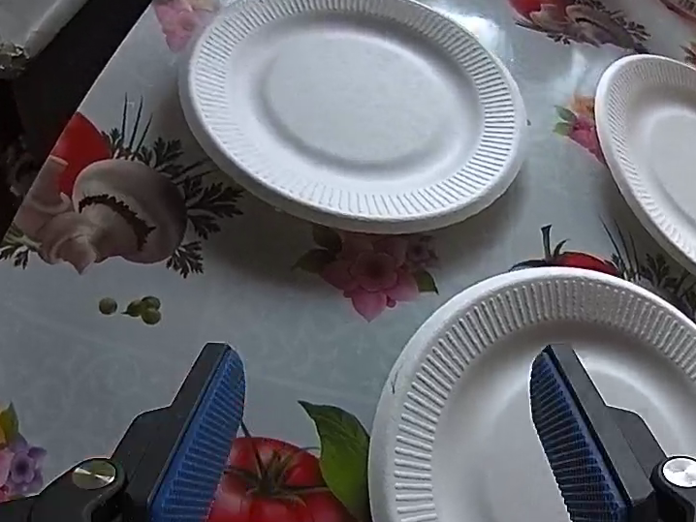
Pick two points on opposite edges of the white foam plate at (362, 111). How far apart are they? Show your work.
Physical size: about 17.0 cm
Edges: (184, 69), (522, 145)
Apparent size = sqrt((522 - 184)^2 + (145 - 69)^2) = 346 px
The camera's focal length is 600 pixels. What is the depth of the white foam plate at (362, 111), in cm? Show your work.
Depth = focal length * physical size / apparent size = 600 * 17.0 / 346 = 29.5 cm
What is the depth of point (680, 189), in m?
0.312
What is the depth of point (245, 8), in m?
0.311
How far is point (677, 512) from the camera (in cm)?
6.8
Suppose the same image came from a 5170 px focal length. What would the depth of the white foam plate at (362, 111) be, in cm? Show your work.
Depth = focal length * physical size / apparent size = 5170 * 17.0 / 346 = 254.0 cm
